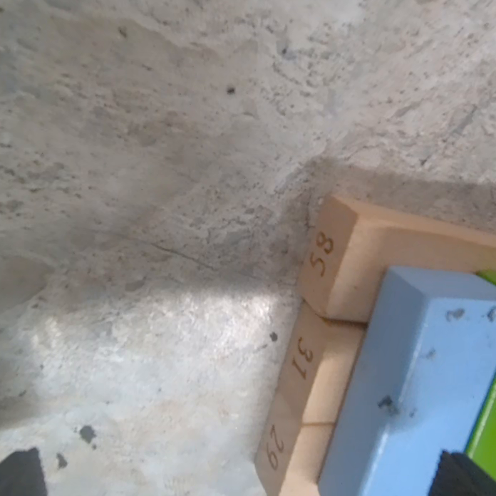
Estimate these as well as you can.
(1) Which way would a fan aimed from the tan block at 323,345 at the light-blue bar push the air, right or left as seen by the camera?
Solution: right
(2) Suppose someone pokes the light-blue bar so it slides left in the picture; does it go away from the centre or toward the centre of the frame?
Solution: toward the centre
